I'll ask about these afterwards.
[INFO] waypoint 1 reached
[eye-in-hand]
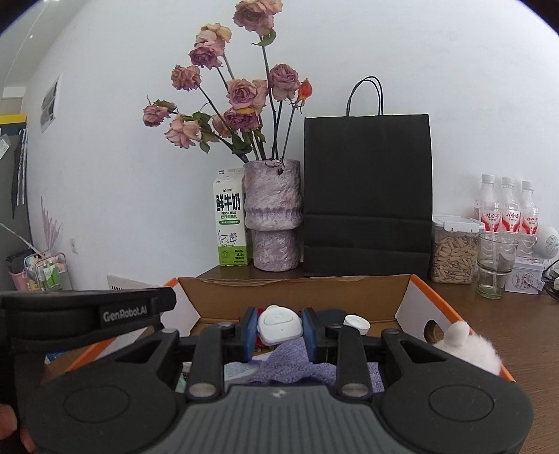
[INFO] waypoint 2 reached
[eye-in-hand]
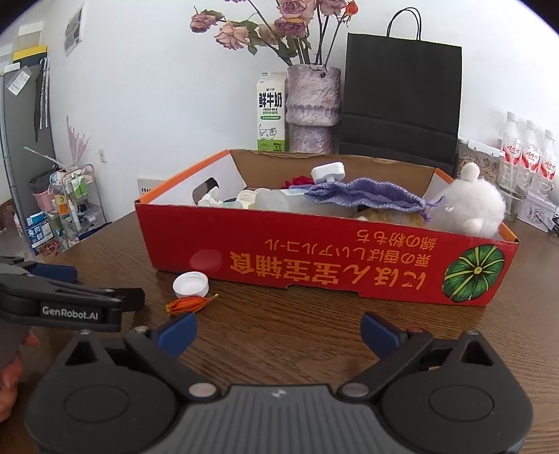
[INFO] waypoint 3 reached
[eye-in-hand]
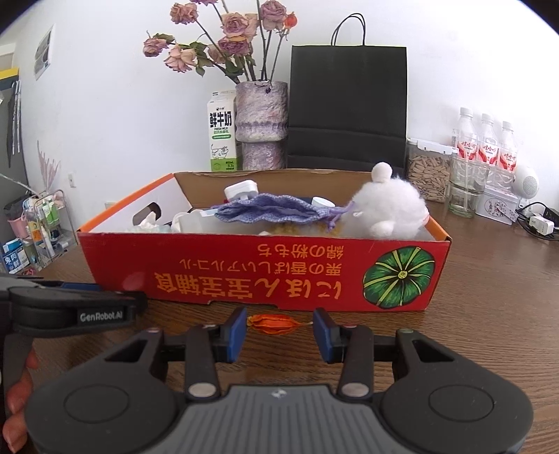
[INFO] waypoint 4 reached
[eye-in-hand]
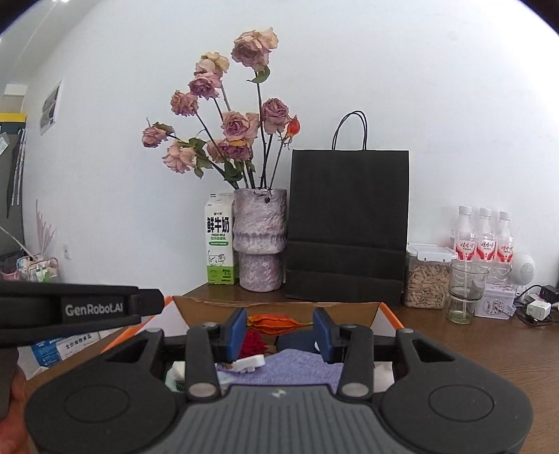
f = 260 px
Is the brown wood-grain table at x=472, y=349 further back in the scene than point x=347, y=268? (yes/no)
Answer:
no
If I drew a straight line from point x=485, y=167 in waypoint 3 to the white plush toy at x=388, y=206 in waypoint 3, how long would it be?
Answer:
434 millimetres
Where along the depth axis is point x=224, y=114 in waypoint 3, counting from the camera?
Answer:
578 millimetres
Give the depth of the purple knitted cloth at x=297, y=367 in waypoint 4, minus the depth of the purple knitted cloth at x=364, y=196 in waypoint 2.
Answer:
59 millimetres
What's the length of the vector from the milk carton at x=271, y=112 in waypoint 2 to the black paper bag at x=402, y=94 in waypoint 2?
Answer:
317 millimetres
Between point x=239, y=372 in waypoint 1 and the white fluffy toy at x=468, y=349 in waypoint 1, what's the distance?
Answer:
144 millimetres
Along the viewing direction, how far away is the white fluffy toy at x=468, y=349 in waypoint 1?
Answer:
106 millimetres
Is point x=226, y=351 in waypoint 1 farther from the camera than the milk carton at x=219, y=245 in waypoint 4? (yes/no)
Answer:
no
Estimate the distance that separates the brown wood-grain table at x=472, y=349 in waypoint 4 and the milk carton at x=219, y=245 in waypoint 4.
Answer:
597 millimetres
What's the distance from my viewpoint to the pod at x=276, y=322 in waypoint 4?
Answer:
373 millimetres
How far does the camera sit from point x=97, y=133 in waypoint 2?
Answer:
1124 millimetres
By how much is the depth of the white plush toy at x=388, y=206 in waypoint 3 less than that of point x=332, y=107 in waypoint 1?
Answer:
371 millimetres
